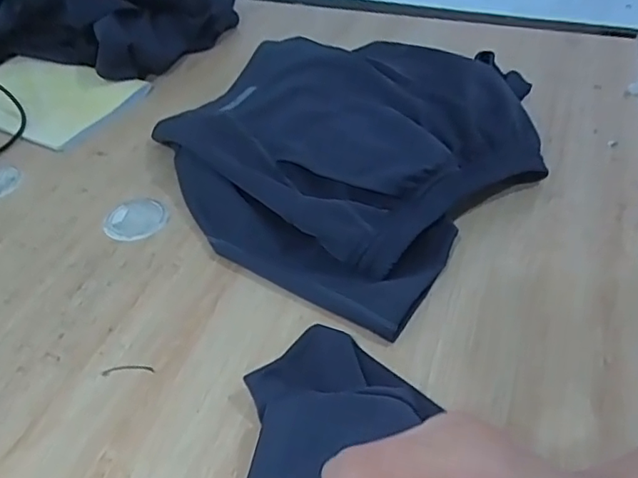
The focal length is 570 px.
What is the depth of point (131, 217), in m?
0.605
